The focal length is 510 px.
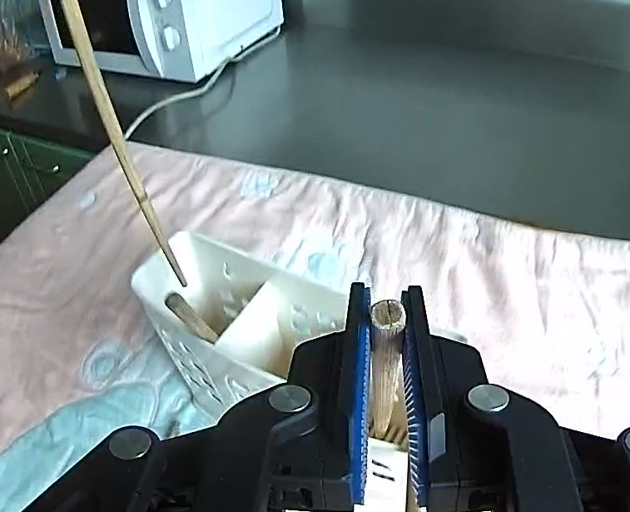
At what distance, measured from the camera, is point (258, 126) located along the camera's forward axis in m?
0.710

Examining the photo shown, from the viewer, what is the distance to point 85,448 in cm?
36.8

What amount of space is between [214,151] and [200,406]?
38.2 cm

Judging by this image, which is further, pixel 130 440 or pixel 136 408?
pixel 136 408

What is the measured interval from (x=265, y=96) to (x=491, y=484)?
2.526 ft

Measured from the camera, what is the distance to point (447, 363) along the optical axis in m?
0.094

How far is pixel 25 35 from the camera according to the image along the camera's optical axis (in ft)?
3.344

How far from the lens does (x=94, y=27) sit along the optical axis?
2.766 ft

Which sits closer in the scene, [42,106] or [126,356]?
[126,356]

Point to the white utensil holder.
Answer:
[231, 320]

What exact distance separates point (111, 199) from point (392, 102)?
422 mm

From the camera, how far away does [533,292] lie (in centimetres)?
43.4

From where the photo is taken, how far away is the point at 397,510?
31.8 cm

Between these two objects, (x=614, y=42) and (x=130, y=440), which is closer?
(x=130, y=440)

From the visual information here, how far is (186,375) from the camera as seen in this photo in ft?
1.142

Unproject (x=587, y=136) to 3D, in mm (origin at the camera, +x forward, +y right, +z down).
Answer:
(628, 379, -158)

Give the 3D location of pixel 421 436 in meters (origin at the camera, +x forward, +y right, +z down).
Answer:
(0.080, 0.017, 0.030)

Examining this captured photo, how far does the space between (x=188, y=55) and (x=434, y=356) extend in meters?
0.795
